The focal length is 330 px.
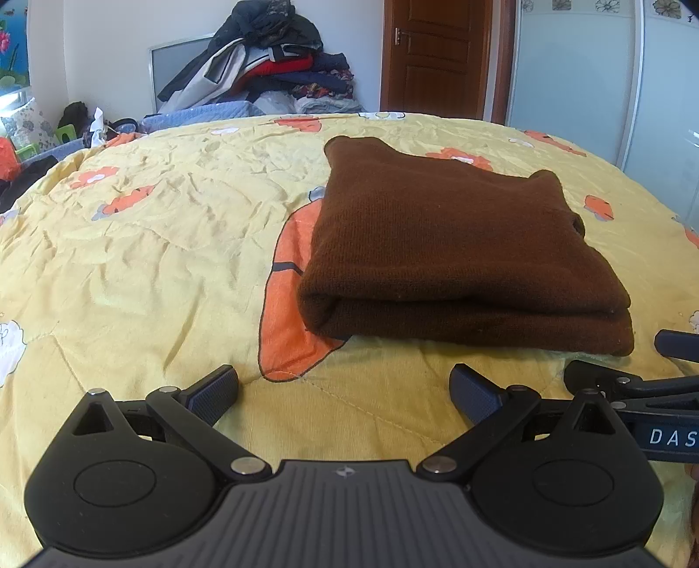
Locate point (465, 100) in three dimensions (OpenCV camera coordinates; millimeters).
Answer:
(975, -1582, 2233)

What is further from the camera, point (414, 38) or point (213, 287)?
point (414, 38)

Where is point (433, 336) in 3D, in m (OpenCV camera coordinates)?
(0.044, 0.022, 0.163)

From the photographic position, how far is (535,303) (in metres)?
0.151

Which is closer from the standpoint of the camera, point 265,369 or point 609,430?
point 609,430

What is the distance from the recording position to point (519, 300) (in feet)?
0.500

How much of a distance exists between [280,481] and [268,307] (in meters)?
0.136

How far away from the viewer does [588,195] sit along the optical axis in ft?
1.192

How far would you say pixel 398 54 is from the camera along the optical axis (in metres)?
1.971

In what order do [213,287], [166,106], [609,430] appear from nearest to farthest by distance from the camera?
[609,430]
[213,287]
[166,106]

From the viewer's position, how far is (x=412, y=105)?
7.290 feet

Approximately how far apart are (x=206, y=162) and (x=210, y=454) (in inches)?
16.91

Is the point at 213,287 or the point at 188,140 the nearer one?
the point at 213,287

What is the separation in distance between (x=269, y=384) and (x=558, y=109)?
143.4 cm

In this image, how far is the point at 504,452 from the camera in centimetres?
6.2

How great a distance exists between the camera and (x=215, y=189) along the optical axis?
320 mm

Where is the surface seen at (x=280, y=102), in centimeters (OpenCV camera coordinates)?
(-40.5, -115.5, 172.3)

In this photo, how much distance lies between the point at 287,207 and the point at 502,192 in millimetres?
184

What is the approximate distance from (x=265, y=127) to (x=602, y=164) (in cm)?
73.6

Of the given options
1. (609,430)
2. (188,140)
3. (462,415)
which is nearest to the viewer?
(609,430)

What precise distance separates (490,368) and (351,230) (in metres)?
0.105

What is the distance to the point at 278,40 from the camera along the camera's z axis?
1478 millimetres

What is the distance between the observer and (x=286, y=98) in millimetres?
1753
